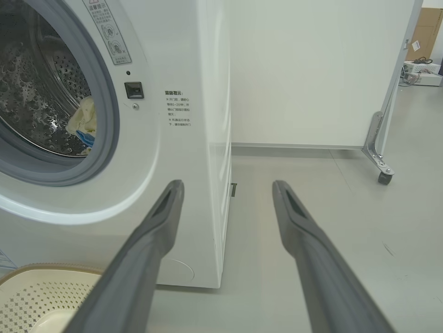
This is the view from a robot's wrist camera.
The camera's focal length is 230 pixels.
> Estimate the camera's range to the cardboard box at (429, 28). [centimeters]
about 236.0 cm
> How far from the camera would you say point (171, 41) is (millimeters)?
about 251 mm
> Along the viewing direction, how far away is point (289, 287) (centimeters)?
about 49.9 cm
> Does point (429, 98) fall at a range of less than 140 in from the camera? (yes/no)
yes
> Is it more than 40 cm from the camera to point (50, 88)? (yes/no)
yes
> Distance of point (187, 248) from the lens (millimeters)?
about 419 mm
